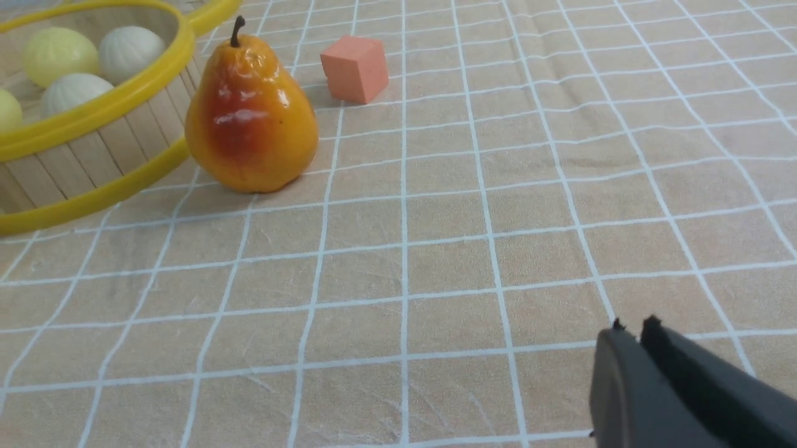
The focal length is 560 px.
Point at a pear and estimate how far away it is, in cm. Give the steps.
Pixel: (250, 121)
Endpoints: (203, 73), (300, 175)
Span in pixels = sqrt((300 - 203)**2 + (175 - 73)**2) = 141 px
Real span ~ 8.2 cm
Distance = focal length * real span / span in pixels = 560 * 8.2 / 141 = 32.6 cm
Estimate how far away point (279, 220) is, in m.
0.346
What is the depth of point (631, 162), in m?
0.347
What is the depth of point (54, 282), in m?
0.330
